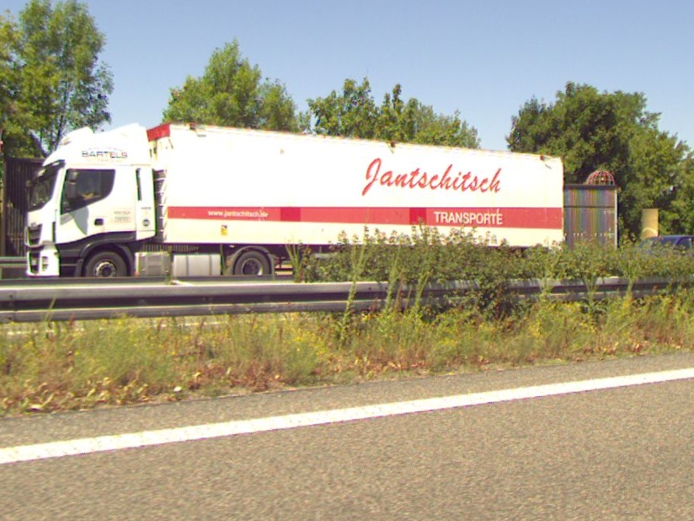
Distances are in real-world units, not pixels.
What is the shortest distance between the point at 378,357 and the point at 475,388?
1424 millimetres

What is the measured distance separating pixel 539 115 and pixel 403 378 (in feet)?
135

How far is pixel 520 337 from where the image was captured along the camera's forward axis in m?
8.79

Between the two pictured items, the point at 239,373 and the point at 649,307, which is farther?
the point at 649,307

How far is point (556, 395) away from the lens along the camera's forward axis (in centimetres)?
698

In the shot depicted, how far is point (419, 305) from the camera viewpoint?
375 inches

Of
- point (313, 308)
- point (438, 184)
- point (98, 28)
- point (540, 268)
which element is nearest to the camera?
point (313, 308)

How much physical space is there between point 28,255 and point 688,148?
135 ft

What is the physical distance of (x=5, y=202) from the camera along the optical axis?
26921 mm

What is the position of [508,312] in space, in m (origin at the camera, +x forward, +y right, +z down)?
(10.17, 1.95, 0.59)

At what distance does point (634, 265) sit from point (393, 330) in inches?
184

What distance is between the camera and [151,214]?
1996 cm

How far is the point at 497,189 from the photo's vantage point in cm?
2597

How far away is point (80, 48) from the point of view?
97.4 feet

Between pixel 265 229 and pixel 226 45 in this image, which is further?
pixel 226 45

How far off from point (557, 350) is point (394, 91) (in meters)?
33.1

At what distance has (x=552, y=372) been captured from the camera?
8.05 metres

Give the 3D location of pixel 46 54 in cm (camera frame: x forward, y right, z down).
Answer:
(2937, -1092, -717)

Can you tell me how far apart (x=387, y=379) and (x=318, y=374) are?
2.02ft

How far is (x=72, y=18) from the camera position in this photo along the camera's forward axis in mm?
30436

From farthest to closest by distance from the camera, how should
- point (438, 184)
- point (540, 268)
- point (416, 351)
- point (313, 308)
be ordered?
1. point (438, 184)
2. point (540, 268)
3. point (313, 308)
4. point (416, 351)

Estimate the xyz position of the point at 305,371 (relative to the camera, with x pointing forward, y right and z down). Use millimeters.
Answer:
(7435, -378, 938)

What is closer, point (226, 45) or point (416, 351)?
point (416, 351)
